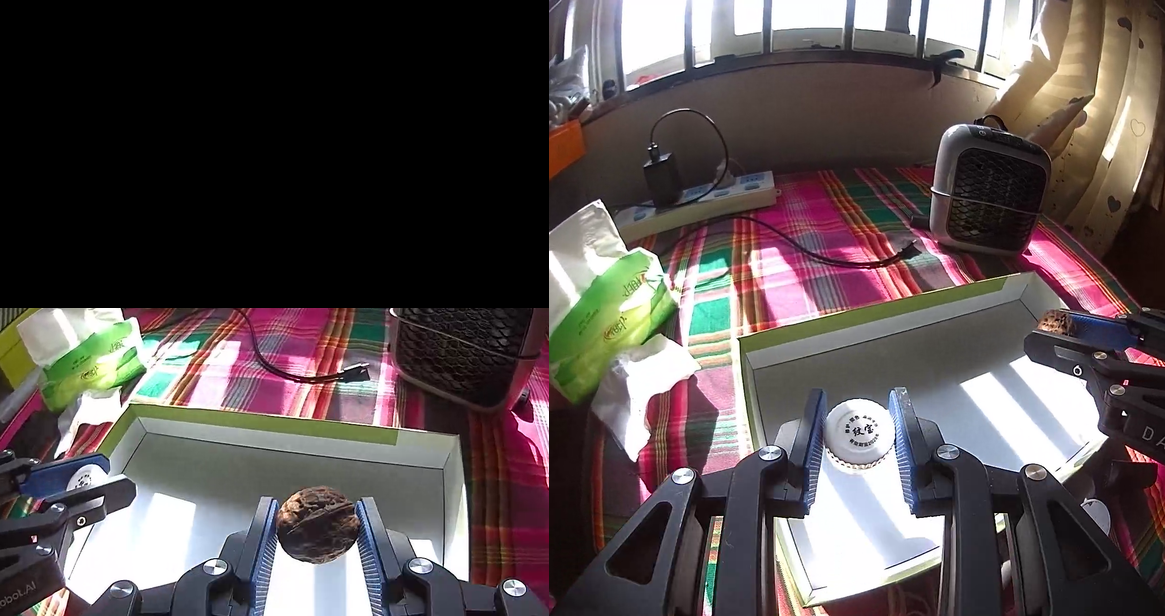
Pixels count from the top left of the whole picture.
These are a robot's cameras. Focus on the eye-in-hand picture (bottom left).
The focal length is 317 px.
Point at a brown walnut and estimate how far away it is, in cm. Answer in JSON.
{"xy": [318, 523], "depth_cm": 10.3}
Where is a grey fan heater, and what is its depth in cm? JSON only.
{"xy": [467, 315], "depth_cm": 18.5}
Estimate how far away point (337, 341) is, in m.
0.319
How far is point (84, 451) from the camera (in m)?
0.236
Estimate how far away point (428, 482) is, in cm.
19.3
